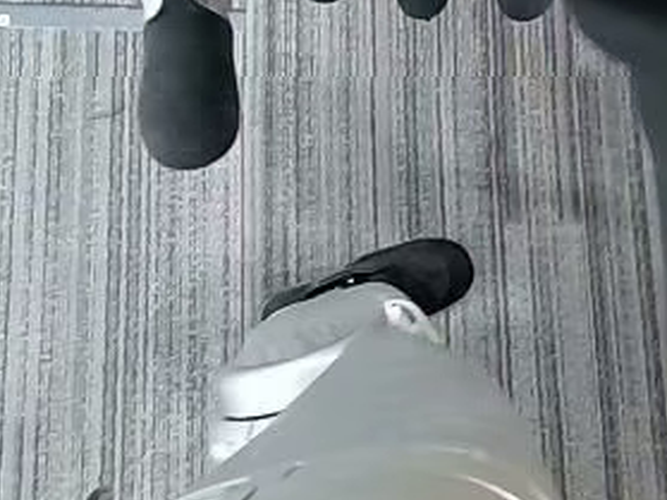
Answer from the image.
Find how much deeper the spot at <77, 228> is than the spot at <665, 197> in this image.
0.554 m
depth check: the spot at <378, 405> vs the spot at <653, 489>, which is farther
the spot at <653, 489>
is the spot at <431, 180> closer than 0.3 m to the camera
no
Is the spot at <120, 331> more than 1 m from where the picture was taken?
no
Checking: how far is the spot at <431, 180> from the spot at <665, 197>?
0.574 m
